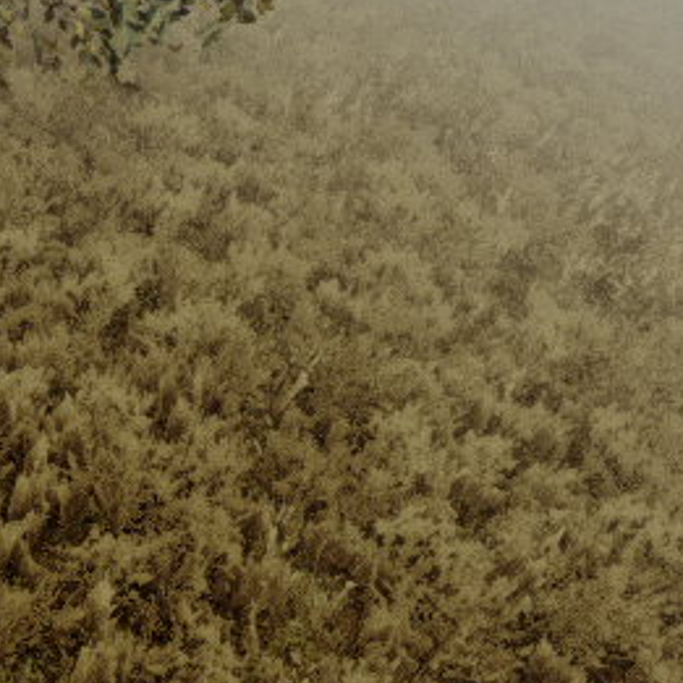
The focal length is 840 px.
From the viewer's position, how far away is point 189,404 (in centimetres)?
513

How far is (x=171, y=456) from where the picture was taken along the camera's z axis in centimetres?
488

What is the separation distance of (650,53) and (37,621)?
20138mm

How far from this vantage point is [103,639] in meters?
3.72

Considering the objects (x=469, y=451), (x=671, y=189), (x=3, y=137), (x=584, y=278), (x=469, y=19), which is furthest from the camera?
(x=469, y=19)

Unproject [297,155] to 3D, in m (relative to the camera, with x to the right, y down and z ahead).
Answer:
(-0.55, -2.11, 9.46)

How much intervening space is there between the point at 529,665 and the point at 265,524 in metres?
1.65

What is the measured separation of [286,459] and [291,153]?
4.19 metres

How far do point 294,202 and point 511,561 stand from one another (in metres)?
3.89

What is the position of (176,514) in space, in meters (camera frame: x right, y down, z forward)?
(-0.85, 0.86, 4.15)

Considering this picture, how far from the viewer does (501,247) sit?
27.8 ft

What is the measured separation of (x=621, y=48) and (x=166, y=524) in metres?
16.6

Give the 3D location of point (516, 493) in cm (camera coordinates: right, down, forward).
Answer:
(109, 98, 575)

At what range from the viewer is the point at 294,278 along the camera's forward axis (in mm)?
6648

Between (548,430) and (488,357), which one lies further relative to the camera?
(488,357)

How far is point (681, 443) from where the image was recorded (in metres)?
6.82

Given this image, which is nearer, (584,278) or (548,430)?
(548,430)

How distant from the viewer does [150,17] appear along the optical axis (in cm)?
571

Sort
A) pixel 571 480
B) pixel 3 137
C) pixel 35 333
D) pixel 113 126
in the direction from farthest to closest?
pixel 113 126 > pixel 3 137 > pixel 571 480 > pixel 35 333

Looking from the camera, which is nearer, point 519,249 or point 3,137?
point 3,137

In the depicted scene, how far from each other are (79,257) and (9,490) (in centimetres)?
182

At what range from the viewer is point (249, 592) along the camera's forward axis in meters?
4.37

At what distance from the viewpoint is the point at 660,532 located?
18.3 ft
